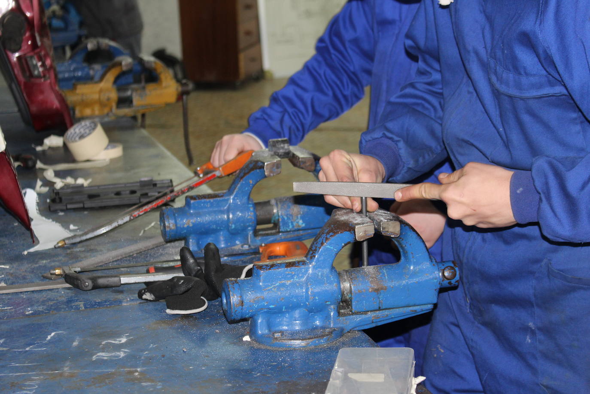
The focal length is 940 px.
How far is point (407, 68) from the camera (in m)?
1.812
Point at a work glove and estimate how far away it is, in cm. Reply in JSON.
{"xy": [194, 281], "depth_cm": 143.0}
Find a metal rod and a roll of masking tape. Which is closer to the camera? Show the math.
Metal rod: pixel (186, 129), depth ≈ 283.9 cm
Roll of masking tape: pixel (85, 140), depth ≈ 213.1 cm
Compare the depths: 213.1 < 283.9
Closer: roll of masking tape
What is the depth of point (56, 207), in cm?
185.6
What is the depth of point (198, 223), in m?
1.610
